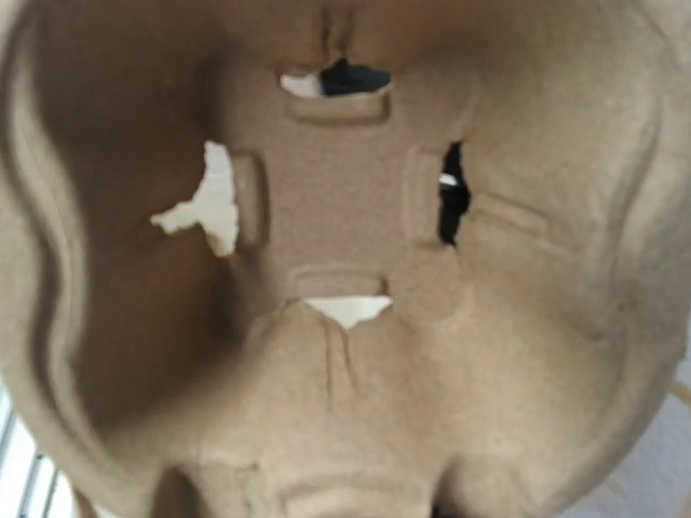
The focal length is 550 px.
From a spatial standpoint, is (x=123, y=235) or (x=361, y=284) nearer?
(x=123, y=235)

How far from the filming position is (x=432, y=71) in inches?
3.61

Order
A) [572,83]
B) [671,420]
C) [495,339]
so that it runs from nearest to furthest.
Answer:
[572,83] → [495,339] → [671,420]

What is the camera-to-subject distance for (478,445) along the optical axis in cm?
8.6

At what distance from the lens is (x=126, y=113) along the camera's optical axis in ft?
0.252

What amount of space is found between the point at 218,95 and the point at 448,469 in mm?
74

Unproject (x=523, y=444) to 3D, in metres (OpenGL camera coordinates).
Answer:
(0.029, -0.030, -0.084)

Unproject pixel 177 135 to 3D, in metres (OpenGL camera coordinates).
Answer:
(-0.027, 0.021, -0.089)

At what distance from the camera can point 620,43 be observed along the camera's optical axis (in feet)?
0.210

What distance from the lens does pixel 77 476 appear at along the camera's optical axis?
2.95 inches

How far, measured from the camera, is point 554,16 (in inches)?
2.70

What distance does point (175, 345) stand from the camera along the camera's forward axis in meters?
0.094

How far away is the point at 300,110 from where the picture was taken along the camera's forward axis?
98 mm

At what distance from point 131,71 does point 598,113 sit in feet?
0.219

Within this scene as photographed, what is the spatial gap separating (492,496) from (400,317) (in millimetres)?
38

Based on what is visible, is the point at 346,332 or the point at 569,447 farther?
the point at 346,332

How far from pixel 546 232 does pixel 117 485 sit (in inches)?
2.98

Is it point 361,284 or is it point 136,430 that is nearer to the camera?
point 136,430

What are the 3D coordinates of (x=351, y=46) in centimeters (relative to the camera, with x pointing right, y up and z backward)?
(0.2, 3.5, -8.7)

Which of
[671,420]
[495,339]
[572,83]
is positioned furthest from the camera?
[671,420]

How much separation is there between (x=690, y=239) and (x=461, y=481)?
1.98 inches

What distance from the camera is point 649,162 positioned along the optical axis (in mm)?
65
